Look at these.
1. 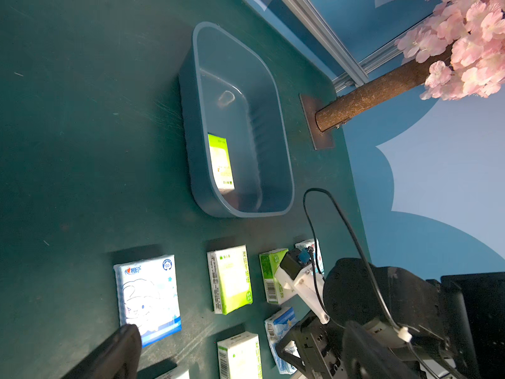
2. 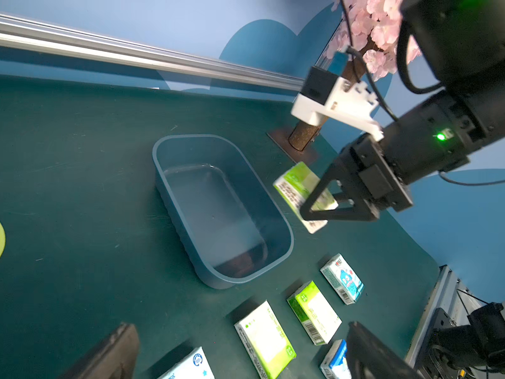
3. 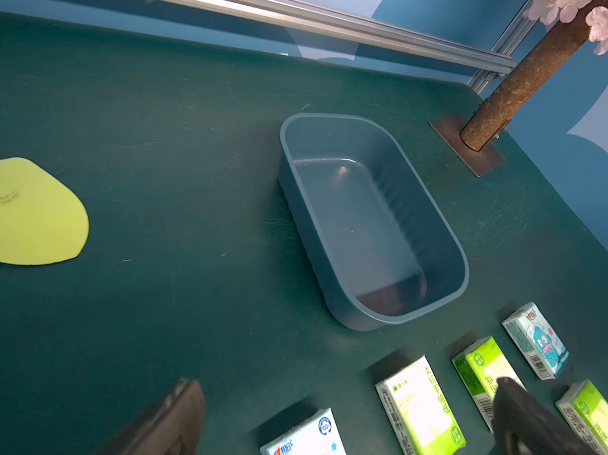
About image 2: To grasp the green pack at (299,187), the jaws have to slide right.
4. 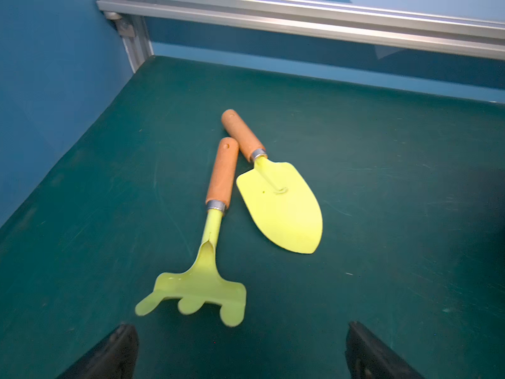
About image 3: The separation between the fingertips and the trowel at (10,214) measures 28.7cm.
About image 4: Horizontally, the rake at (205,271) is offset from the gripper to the left.
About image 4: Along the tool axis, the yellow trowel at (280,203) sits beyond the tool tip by 11.7cm.
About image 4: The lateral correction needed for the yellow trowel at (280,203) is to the right.
